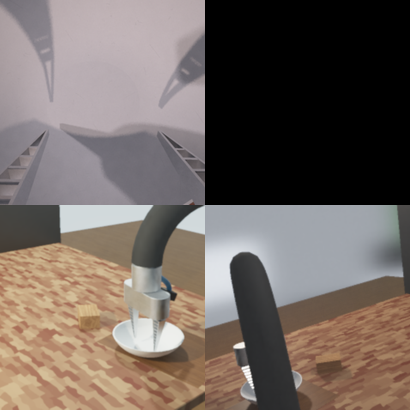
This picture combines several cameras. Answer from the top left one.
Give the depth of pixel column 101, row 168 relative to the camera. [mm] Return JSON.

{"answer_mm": 154}

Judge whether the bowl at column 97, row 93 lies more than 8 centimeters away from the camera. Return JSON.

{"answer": true}

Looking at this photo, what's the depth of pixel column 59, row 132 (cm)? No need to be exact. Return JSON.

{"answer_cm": 14}

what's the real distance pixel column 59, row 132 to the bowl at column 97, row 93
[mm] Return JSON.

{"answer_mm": 49}

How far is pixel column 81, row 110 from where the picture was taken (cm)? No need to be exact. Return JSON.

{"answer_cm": 14}

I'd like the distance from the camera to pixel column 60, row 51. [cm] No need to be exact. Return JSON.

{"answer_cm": 12}

